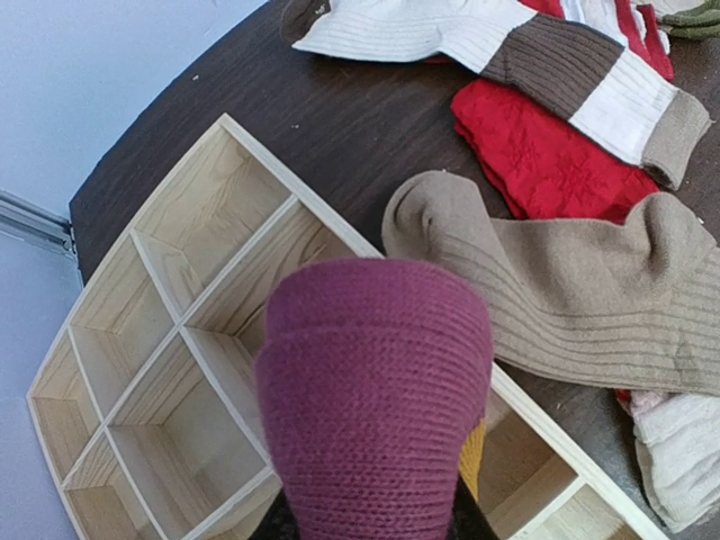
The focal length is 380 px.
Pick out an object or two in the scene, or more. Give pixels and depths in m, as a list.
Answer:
- rolled magenta sock (377, 394): 0.065 m

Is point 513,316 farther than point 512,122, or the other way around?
point 512,122

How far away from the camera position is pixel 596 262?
0.147 metres

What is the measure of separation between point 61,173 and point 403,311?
1.420ft

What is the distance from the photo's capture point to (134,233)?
0.200 m

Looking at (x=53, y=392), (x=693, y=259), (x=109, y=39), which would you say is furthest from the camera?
(x=109, y=39)

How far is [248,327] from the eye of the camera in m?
0.207

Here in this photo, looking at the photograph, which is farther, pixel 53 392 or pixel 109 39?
pixel 109 39

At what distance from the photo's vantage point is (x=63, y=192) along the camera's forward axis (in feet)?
1.053

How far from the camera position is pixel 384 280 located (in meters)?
0.075

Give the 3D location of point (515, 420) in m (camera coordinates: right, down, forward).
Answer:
(0.067, 0.064, 0.158)

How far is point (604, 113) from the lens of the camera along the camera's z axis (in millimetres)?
171

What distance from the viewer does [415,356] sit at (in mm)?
69

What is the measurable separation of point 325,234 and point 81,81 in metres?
0.318

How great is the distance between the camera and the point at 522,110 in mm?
185

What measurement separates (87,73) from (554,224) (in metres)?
0.411

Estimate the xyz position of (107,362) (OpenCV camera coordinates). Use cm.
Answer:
(-18.0, 5.6, 21.3)

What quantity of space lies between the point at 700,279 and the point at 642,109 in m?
0.105
